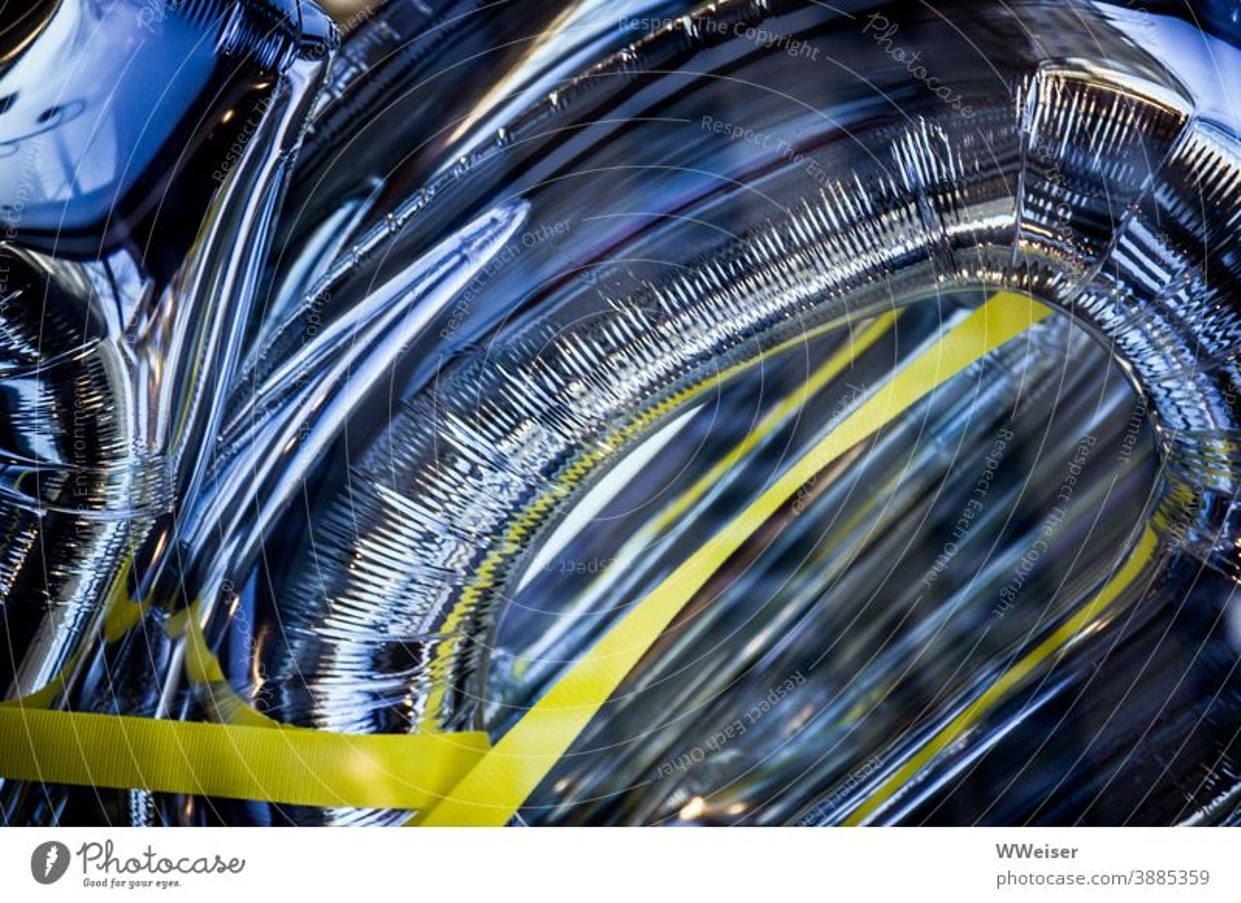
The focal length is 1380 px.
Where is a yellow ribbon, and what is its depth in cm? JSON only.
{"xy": [695, 571], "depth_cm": 38.0}
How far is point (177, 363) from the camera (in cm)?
36.1
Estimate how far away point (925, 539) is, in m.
0.384
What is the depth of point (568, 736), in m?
0.382
